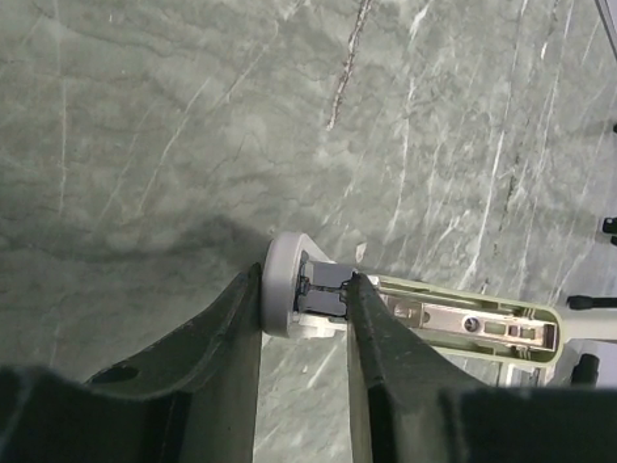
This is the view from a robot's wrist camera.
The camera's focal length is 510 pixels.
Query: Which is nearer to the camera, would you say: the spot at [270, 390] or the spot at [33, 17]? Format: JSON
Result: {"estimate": "spot at [33, 17]"}
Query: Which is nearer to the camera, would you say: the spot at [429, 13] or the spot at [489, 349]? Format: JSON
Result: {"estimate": "spot at [489, 349]"}
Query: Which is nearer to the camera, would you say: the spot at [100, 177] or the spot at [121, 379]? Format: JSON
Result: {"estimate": "spot at [121, 379]"}
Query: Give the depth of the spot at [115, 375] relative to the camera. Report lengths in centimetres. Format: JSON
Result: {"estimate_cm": 7.6}
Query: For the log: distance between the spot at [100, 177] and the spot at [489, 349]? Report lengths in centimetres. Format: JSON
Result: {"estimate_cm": 13.2}
